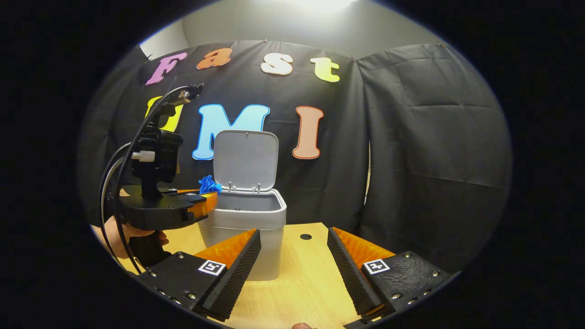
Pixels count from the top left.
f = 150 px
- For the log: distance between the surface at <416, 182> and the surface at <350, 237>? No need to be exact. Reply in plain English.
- About 0.64m.
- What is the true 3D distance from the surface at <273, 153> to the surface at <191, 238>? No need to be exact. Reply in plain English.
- Roughly 0.53m.
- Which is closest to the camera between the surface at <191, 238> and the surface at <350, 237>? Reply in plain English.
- Going with the surface at <350, 237>.
